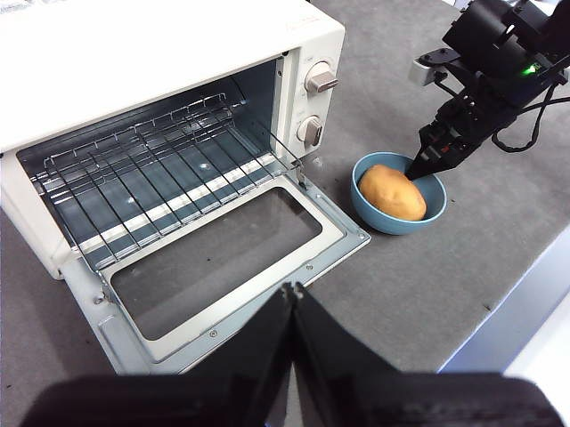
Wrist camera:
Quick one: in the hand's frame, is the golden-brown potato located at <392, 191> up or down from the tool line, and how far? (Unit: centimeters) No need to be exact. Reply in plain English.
The up/down offset of the golden-brown potato located at <392, 191> from the tool axis, in the end effector's frame, is 8 cm down.
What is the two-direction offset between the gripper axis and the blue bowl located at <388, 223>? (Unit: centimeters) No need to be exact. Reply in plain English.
In the gripper's frame, pointing the fingers straight at the blue bowl located at <388, 223> calls for a shift of 12 cm right and 11 cm down.
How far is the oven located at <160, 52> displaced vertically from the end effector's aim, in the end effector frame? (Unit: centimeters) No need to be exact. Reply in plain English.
Measured in the wrist cam image, the oven located at <160, 52>'s vertical distance from the end effector's aim line is 8 cm up.
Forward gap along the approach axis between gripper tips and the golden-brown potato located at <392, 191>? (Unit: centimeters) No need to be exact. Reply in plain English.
To be level with the golden-brown potato located at <392, 191>, the gripper must still advance 39 cm.
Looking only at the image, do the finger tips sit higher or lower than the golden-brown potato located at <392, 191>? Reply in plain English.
The finger tips are lower in the image.
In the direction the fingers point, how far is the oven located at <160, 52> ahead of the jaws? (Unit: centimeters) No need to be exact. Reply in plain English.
The gripper's remaining advance to be level with the oven located at <160, 52> is 29 cm.
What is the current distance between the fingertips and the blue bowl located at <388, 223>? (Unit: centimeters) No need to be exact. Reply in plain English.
The Euclidean distance from the gripper fingertips to the blue bowl located at <388, 223> is 38 cm.
